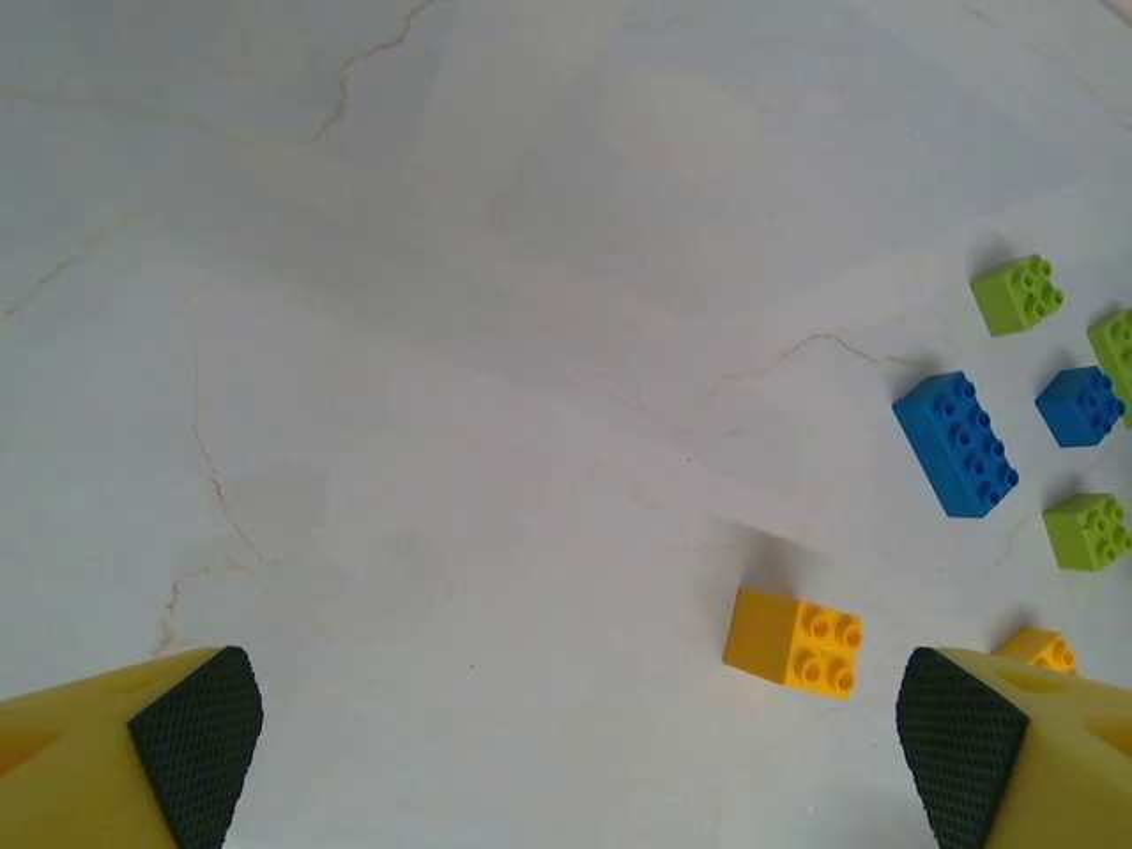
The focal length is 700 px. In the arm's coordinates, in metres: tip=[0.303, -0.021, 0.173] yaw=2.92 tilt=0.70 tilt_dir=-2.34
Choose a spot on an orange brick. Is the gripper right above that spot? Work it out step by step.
Orange brick: pixel (791, 639)
Going straight down, the gripper lands at: (393, 583)
Offset right in the image ≈ 0.137 m
Offset up in the image ≈ -0.023 m
Image right, in the arm's axes = (cos(yaw), sin(yaw)) = (cos(2.92), sin(2.92)) = (-0.976, 0.220)
Image up, in the arm's axes = (-sin(yaw), cos(yaw)) = (-0.220, -0.976)
Move = offset right × image right + offset up × image up = 0.137 × (-0.976, 0.220) + (-0.023) × (-0.220, -0.976) = (-0.129, 0.053) m
New position = tip + move = (0.303, -0.021) + (-0.129, 0.053) = (0.174, 0.032) m
Distance to move = √((-0.129)² + 0.053²) = 0.139 m
Lined up (within 0.02 m)? 0.139 ≥ 0.02, so no
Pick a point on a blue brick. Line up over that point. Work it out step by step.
Blue brick: pixel (956, 444)
Going straight down, the gripper lands at: (393, 583)
Offset right in the image ≈ 0.249 m
Offset up in the image ≈ 0.052 m
Image right, in the arm's axes = (cos(yaw), sin(yaw)) = (cos(2.92), sin(2.92)) = (-0.976, 0.220)
Image up, in the arm's axes = (-sin(yaw), cos(yaw)) = (-0.220, -0.976)
Move = offset right × image right + offset up × image up = 0.249 × (-0.976, 0.220) + 0.052 × (-0.220, -0.976) = (-0.254, 0.004) m
New position = tip + move = (0.303, -0.021) + (-0.254, 0.004) = (0.049, -0.017) m
Distance to move = √((-0.254)² + 0.004²) = 0.254 m
Already lined up (within 0.02 m)? 0.254 ≥ 0.02, so no
